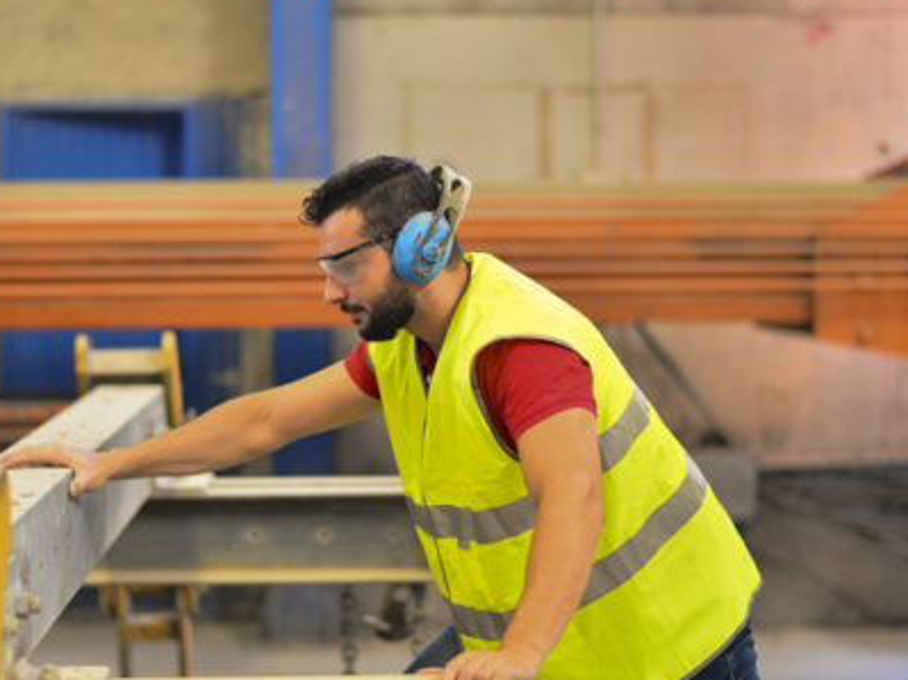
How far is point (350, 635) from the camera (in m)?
3.371
